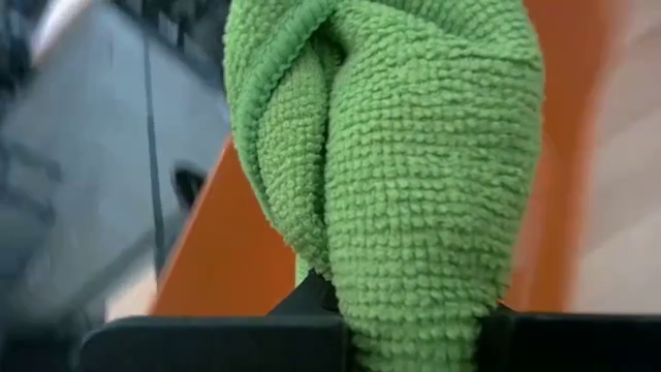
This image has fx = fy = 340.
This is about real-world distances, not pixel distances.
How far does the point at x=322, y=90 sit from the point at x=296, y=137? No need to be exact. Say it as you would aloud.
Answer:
Eleven millimetres.
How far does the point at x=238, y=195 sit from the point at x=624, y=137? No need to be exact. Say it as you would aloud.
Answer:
Two hundred forty-nine millimetres.
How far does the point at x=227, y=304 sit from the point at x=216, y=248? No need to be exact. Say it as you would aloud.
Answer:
Thirty-five millimetres.
